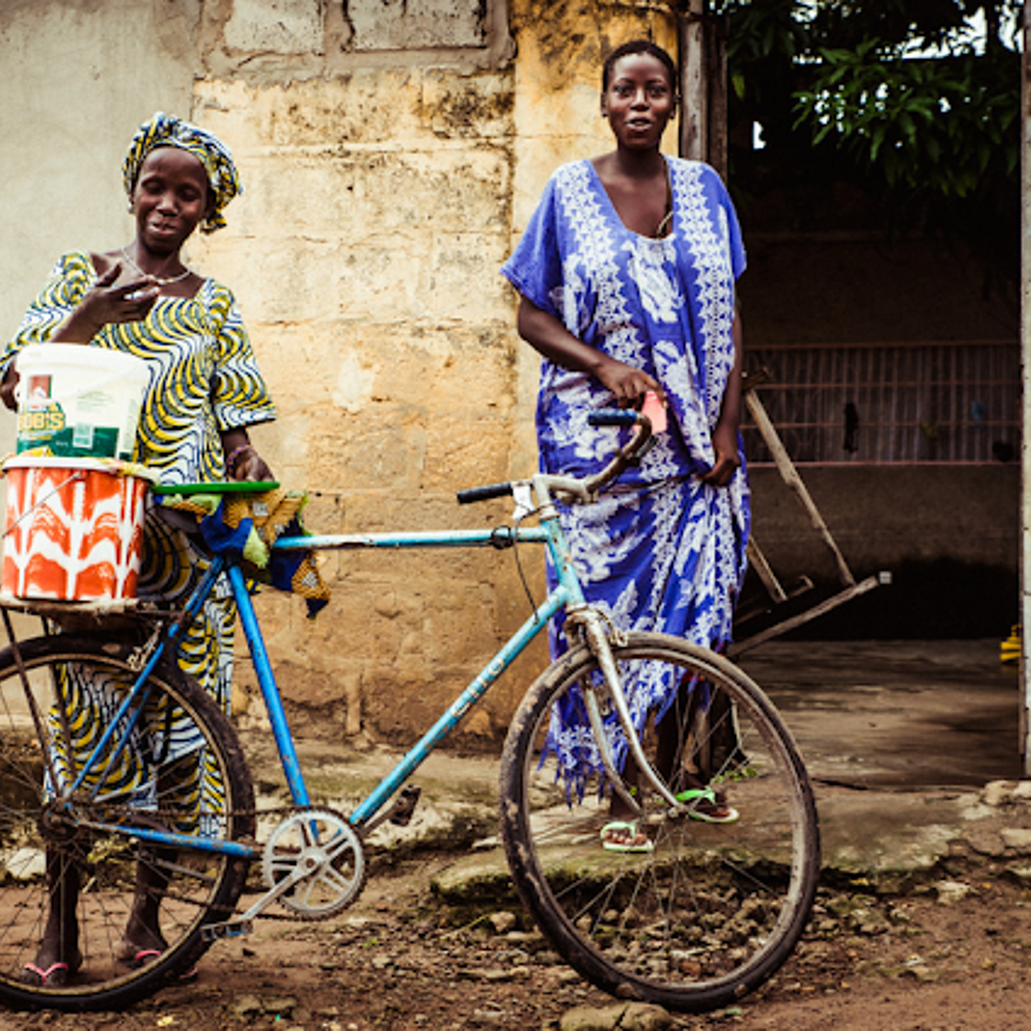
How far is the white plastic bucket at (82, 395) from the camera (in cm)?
252.3
